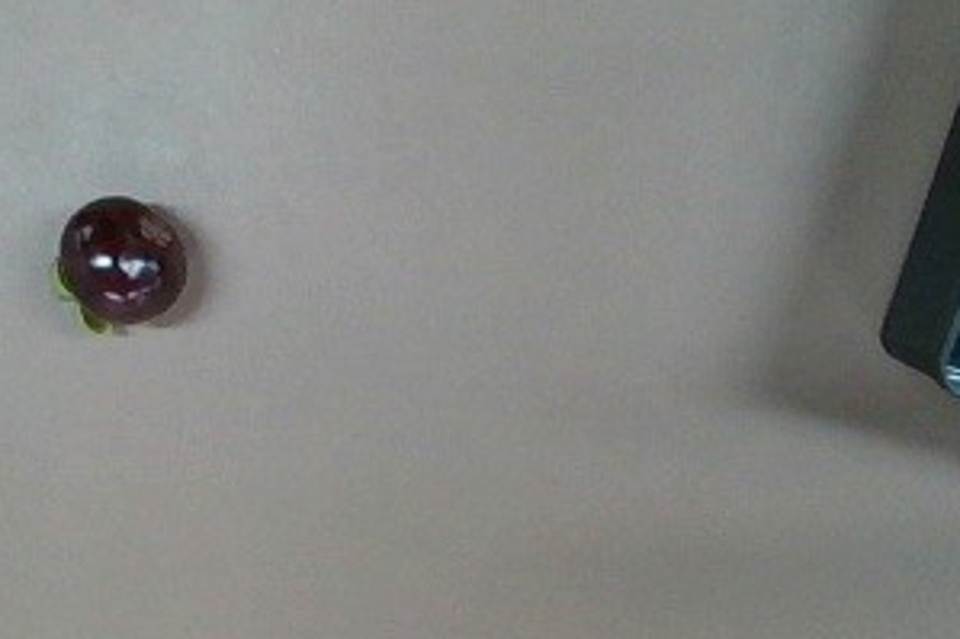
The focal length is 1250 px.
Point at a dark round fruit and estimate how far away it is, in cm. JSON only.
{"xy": [120, 245], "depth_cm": 57.4}
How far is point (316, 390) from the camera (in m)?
0.627
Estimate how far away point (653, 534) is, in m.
0.625
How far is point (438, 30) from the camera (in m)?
0.600
